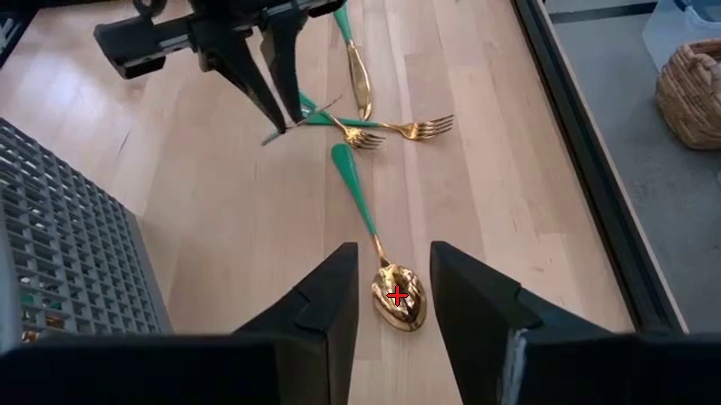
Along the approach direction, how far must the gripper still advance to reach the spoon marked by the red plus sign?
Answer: 5.9 inches
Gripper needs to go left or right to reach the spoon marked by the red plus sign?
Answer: right
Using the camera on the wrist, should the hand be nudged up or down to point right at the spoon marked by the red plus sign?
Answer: down
